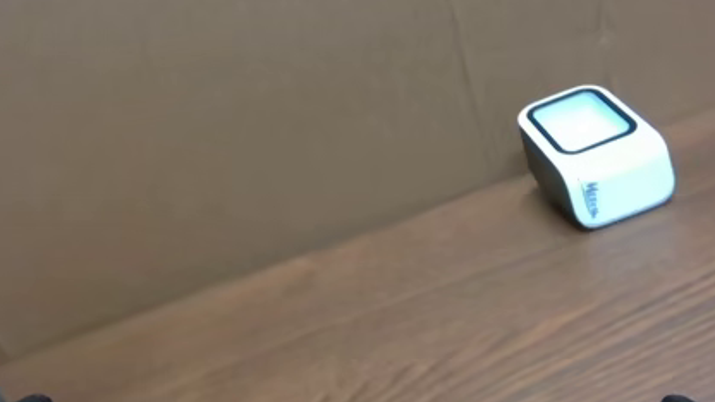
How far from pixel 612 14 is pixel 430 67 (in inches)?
7.69

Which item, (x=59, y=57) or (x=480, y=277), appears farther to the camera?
(x=59, y=57)

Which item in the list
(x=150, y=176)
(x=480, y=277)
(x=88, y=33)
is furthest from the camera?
(x=150, y=176)

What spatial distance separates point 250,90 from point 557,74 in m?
0.331

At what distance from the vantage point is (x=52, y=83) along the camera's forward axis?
1.918 feet

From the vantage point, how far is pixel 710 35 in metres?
0.607

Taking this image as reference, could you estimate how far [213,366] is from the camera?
0.496 meters

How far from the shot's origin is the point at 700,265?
401 millimetres

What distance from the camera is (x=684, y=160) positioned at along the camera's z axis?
1.790ft

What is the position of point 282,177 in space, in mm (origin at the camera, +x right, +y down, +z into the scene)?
(-85, -26, 634)

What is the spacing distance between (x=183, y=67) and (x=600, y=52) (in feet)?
1.450

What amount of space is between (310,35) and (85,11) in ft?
0.744

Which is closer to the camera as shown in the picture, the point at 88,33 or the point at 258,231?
the point at 88,33

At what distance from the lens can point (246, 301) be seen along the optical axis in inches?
23.27

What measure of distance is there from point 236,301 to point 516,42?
40.6 cm

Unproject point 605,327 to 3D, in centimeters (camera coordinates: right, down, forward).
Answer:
(16.8, 8.6, 37.7)

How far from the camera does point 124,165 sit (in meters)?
0.619

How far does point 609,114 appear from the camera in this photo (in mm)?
508

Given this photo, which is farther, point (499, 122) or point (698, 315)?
point (499, 122)

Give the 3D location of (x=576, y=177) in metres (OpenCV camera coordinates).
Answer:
(0.182, -0.019, 0.470)

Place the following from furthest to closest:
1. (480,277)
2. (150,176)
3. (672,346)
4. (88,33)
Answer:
(150,176)
(88,33)
(480,277)
(672,346)

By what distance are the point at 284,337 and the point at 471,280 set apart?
175mm

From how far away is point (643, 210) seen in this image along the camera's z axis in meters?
0.482
